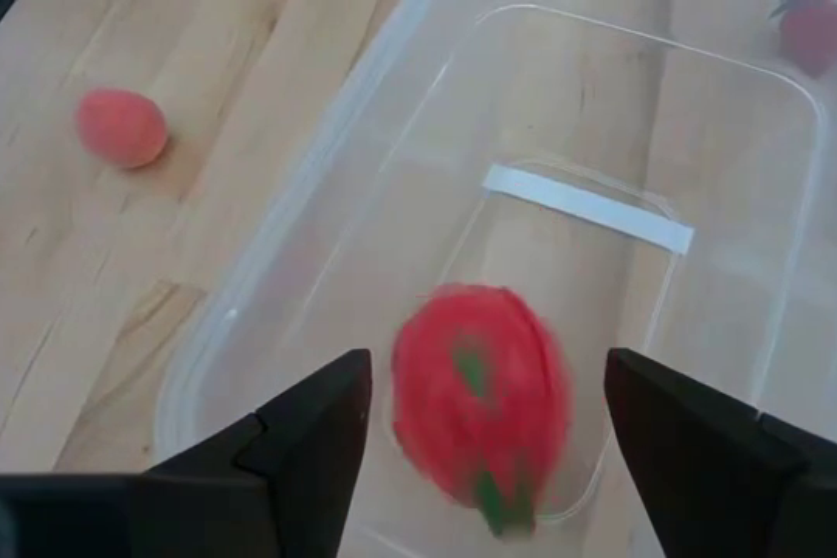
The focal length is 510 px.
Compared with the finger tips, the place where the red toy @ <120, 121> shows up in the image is higher.
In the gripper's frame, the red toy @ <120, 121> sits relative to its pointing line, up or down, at 5 cm up.
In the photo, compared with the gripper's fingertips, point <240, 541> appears lower.
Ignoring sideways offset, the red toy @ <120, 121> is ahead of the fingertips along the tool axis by 12 cm.
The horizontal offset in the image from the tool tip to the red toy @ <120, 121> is 15 cm to the left.
